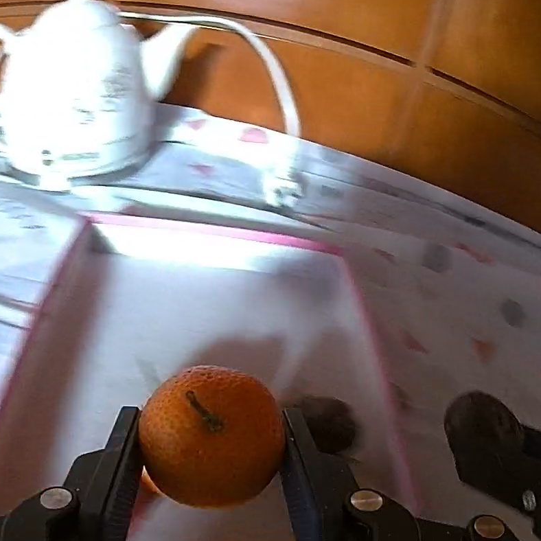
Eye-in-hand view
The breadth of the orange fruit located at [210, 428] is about 36 mm.
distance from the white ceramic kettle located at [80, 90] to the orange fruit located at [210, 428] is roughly 324 mm
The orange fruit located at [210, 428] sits 98 mm from the camera.
